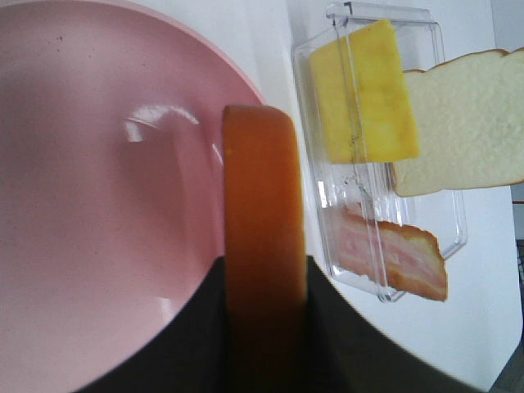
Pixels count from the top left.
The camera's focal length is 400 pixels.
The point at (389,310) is 0.0 inches above the table.
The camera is 7.9 inches above the table.
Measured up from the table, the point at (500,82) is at 3.7 inches.
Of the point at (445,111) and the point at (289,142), the point at (445,111) is lower.
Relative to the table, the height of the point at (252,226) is 5.3 inches.
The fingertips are 4.3 inches off the table.
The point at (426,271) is 3.4 inches above the table.
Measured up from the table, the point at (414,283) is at 3.1 inches.
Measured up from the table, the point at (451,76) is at 2.5 inches.
